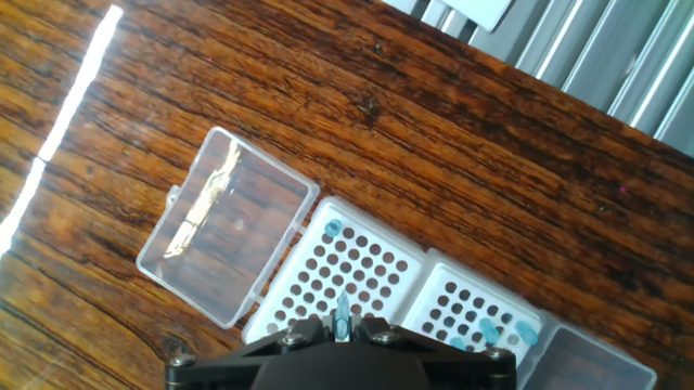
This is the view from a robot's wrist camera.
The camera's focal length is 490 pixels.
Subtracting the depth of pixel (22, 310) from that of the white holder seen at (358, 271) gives -76 millimeters.
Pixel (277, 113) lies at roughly 383 millimeters from the camera.
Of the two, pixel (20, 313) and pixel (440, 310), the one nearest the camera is pixel (440, 310).
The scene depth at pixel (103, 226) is 398 millimeters.
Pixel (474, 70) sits 371 millimeters from the camera.
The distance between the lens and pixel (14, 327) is 408 millimeters.
